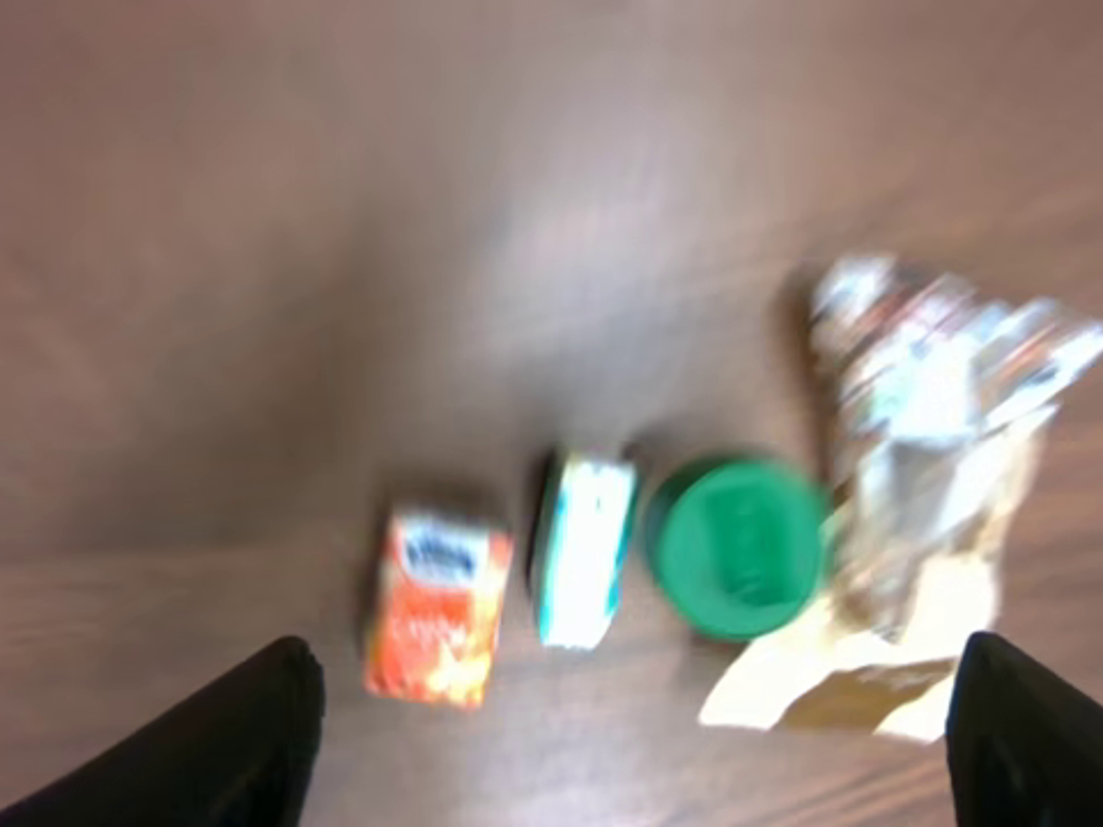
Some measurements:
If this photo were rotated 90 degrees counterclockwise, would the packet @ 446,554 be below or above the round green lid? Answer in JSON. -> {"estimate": "below"}
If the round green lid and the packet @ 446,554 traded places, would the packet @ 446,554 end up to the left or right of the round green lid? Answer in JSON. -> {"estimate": "right"}
